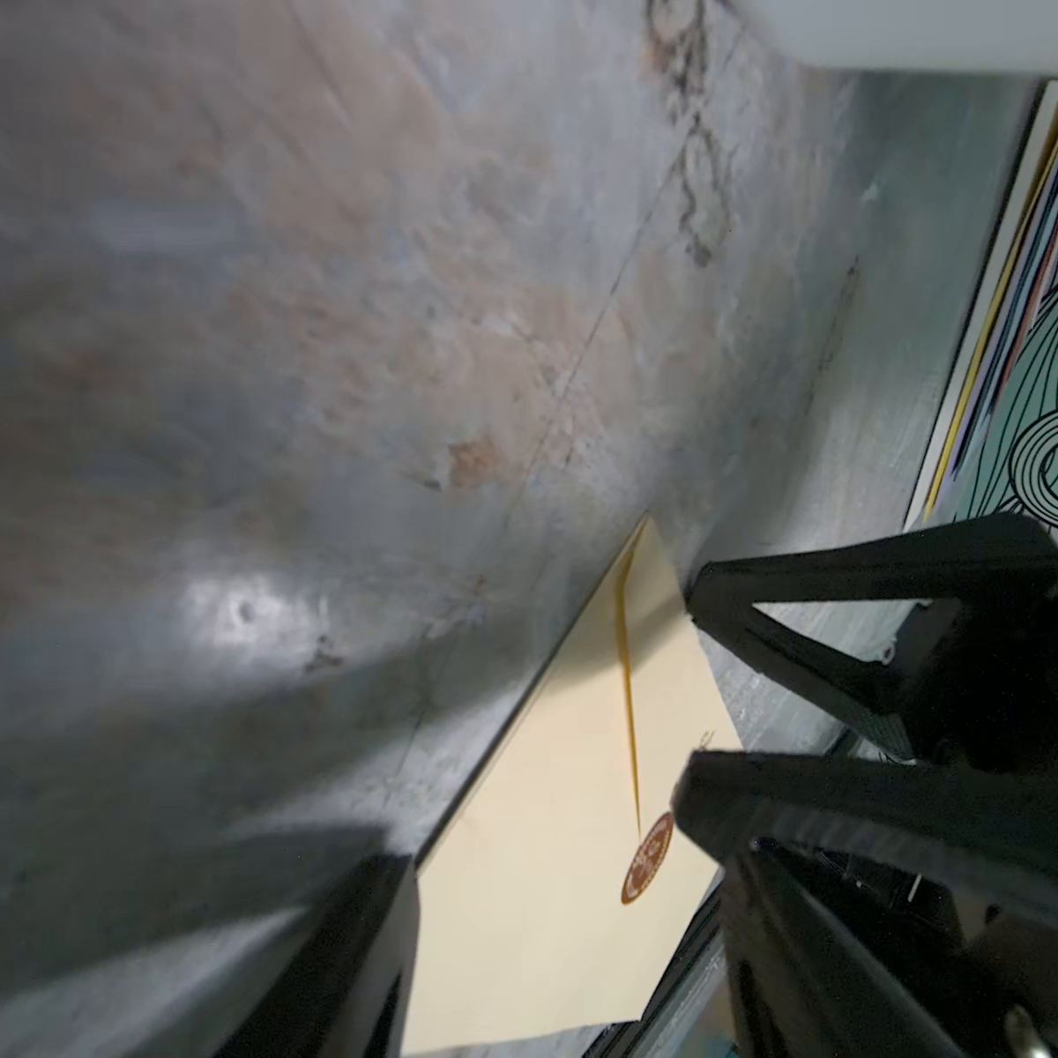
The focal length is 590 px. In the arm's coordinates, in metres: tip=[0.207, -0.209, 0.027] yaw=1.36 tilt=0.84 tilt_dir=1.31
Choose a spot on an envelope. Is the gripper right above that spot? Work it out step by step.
Envelope: at (563, 875)
Going straight down, the gripper lands at: (474, 790)
Error right in the picture ≈ 0.026 m
Error up in the picture ≈ -0.055 m
Picture right, in the arm's axes = (cos(yaw), sin(yaw)) = (cos(1.36), sin(1.36)) = (0.209, 0.978)
Picture up, in the arm's axes = (-sin(yaw), cos(yaw)) = (-0.978, 0.209)
Move = error right × picture right + error up × picture up = 0.026 × (0.209, 0.978) + (-0.055) × (-0.978, 0.209) = (0.059, 0.014) m
Target = tip + move = (0.207, -0.209) + (0.059, 0.014) = (0.266, -0.195) m
Length of the move = √(0.059² + 0.014²) = 0.061 m
Lined up (within 0.02 m)? 0.061 ≥ 0.02, so no
